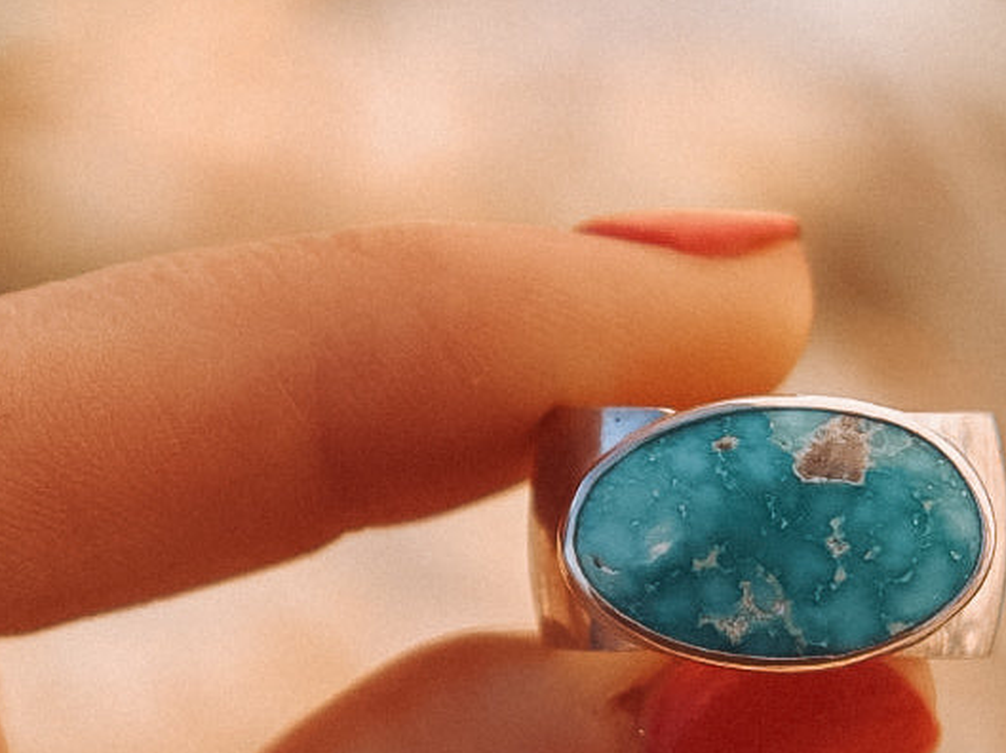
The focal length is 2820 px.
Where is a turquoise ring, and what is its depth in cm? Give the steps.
Position in the image: (767, 527)
Opposite edges: (533, 527), (1001, 535)
Size in the image = sqrt((1001 - 533)**2 + (535 - 527)**2) = 468 px
True size ~ 2.3 cm
Depth = focal length * true size / size in the image = 2820 * 2.3 / 468 = 13.9 cm
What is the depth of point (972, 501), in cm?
13.7
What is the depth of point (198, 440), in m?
0.147
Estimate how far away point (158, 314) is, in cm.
14.5
